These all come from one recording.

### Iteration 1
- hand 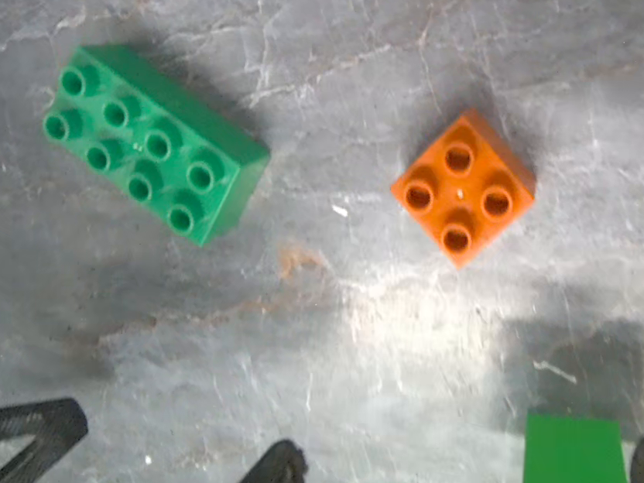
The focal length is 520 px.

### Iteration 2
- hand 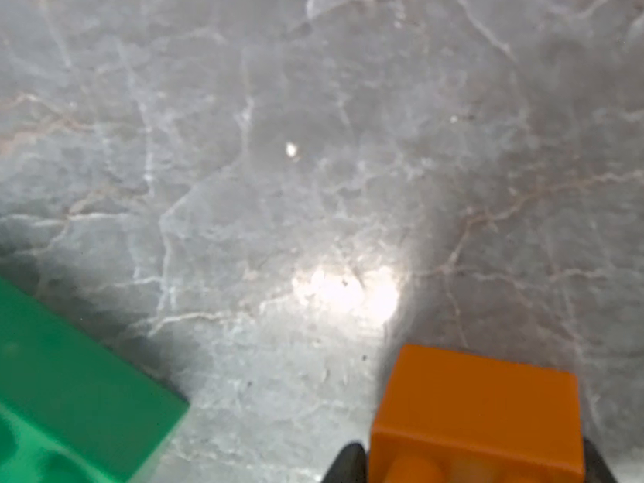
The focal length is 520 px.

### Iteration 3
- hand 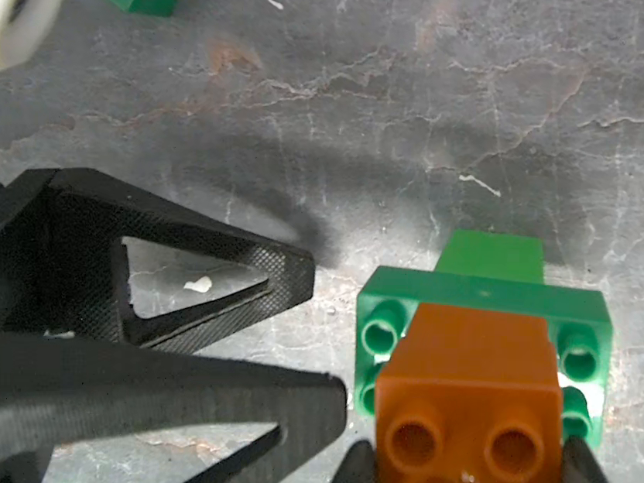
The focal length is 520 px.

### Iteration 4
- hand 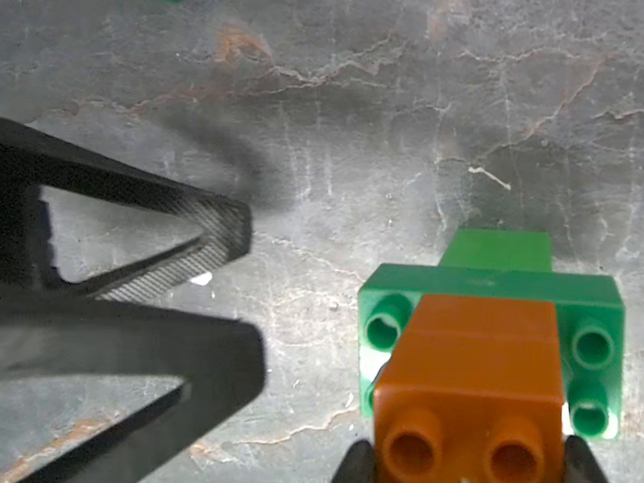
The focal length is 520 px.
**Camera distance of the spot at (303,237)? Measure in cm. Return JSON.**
{"estimate_cm": 19.9}

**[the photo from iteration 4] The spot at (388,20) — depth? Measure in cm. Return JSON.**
{"estimate_cm": 16.7}

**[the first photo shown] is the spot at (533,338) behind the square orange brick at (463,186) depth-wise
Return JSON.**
{"estimate": true}

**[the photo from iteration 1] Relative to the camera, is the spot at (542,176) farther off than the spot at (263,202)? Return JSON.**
{"estimate": false}

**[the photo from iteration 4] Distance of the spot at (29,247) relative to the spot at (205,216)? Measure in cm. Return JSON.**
{"estimate_cm": 4.7}

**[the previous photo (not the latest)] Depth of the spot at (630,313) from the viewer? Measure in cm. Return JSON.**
{"estimate_cm": 16.4}

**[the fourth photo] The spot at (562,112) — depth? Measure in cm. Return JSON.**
{"estimate_cm": 15.2}

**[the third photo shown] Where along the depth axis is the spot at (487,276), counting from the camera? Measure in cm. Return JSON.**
{"estimate_cm": 13.9}

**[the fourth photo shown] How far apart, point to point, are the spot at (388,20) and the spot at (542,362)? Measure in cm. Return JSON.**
{"estimate_cm": 11.9}

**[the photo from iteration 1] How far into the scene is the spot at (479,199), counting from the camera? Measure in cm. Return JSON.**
{"estimate_cm": 14.4}

